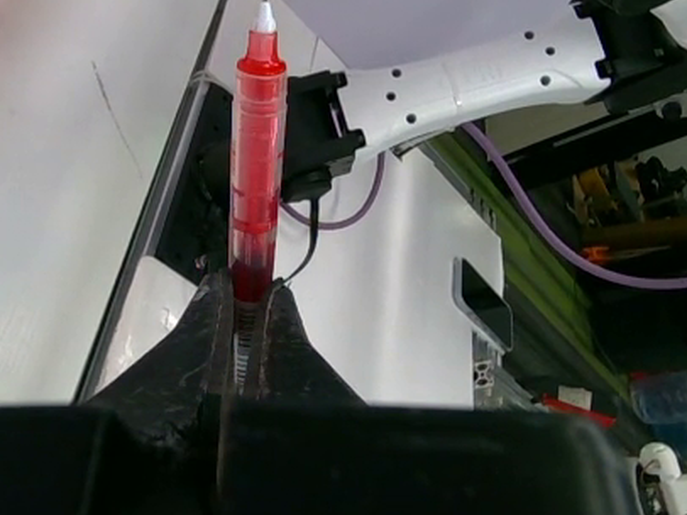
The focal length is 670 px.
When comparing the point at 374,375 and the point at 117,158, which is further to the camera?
the point at 374,375

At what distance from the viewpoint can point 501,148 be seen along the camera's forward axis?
3713 mm

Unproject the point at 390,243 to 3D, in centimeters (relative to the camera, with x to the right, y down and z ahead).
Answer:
(5.4, -1.8, 80.5)

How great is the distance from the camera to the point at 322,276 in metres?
0.67

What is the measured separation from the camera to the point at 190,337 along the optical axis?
105 millimetres

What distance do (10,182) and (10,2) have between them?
14.4cm

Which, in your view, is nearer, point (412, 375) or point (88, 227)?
point (88, 227)

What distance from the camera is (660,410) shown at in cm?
442.8

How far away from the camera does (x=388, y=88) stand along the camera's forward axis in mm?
478

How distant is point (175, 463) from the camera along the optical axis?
48 mm

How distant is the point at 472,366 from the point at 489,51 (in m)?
0.50

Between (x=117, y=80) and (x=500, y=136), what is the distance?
134.82 inches

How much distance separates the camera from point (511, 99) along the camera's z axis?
19.17 inches

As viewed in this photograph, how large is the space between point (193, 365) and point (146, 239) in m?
0.42

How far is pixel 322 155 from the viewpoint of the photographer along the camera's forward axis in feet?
1.55

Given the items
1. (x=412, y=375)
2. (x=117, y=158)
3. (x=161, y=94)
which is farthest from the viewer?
(x=412, y=375)

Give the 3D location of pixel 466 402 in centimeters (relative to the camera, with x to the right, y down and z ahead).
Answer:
(14.8, 17.7, 84.4)

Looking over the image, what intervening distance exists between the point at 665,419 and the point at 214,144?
14.894 feet

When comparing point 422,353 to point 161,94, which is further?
point 422,353

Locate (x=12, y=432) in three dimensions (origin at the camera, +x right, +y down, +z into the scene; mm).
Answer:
(-16, 9, 32)

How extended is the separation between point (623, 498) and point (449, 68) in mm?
478

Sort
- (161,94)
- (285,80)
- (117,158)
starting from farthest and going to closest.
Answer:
(161,94)
(117,158)
(285,80)

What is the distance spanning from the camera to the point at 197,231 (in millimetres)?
533
